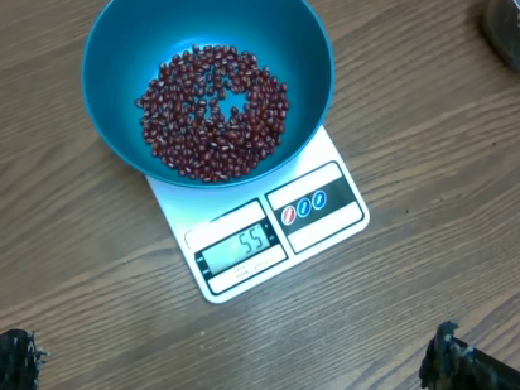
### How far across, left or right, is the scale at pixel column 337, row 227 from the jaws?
My estimate is 8.4 centimetres to the right.

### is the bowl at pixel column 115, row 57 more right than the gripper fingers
No.

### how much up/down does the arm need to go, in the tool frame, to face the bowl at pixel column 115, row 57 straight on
About 4.0 centimetres up.

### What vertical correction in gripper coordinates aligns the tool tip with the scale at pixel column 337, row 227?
Shift 9.1 centimetres down.

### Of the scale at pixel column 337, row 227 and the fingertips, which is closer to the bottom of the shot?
The fingertips are closer to the bottom edge than the scale at pixel column 337, row 227.

